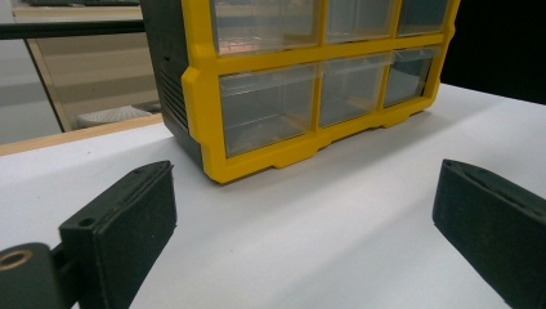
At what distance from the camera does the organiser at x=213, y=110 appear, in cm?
Approximately 22.7 cm
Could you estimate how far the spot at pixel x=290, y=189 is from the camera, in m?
Approximately 0.272 m
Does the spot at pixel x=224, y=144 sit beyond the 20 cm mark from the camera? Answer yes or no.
Yes
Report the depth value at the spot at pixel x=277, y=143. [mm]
Approximately 299 mm
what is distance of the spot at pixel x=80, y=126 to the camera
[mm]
Approximately 1223 mm
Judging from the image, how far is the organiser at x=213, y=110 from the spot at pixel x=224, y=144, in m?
Approximately 0.037 m
